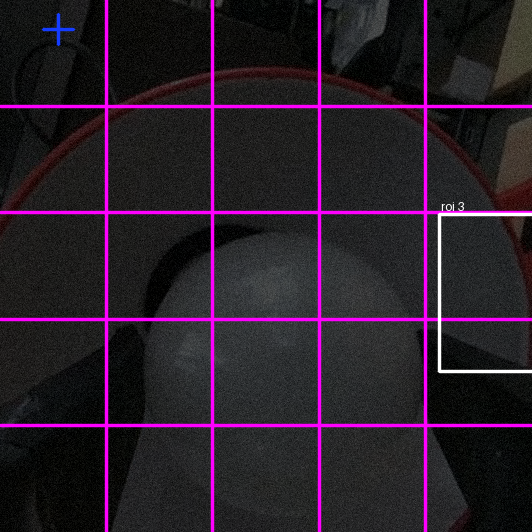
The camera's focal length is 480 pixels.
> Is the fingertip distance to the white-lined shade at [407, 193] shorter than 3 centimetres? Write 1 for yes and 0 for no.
0
